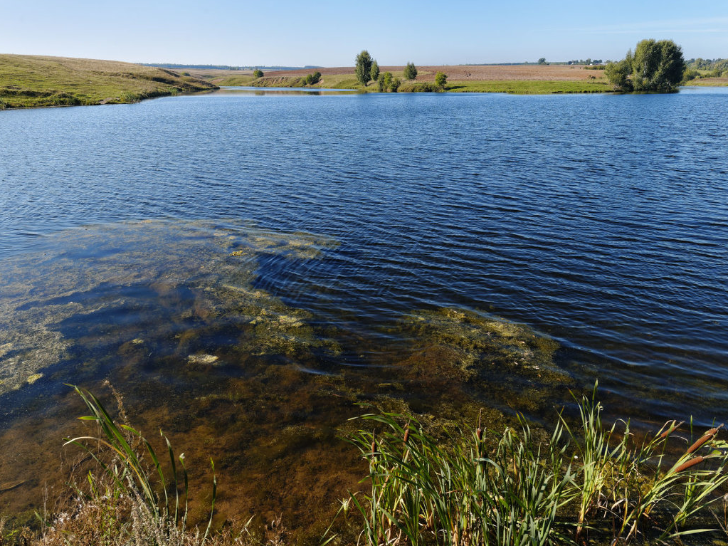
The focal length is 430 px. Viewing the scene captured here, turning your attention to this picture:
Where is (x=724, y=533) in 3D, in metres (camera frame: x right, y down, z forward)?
(4.58, 3.31, 5.45)

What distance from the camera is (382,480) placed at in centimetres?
561

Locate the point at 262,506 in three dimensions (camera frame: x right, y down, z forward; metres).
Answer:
(-1.45, 3.35, 6.14)

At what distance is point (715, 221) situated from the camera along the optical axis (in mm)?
17931

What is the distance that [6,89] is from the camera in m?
78.2

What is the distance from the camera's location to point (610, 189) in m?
22.5

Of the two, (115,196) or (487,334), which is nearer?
(487,334)

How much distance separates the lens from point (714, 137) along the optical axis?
36.7 m

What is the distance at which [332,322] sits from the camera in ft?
38.0

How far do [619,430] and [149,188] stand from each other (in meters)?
25.6

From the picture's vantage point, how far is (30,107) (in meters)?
72.6

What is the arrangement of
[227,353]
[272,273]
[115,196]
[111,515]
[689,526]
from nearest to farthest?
1. [111,515]
2. [689,526]
3. [227,353]
4. [272,273]
5. [115,196]

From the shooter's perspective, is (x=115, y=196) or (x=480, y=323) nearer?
(x=480, y=323)

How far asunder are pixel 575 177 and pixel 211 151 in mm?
27067

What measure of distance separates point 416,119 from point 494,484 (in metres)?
56.1

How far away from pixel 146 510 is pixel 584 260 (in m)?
14.7

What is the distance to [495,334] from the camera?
1087 centimetres

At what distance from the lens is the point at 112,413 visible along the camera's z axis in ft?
26.9

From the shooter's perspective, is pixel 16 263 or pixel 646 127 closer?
pixel 16 263

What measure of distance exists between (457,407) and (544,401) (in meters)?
1.77

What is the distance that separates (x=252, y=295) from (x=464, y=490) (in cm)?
970

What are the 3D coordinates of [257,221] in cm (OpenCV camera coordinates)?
(-480, -235, 1945)

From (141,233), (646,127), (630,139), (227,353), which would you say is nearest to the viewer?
(227,353)
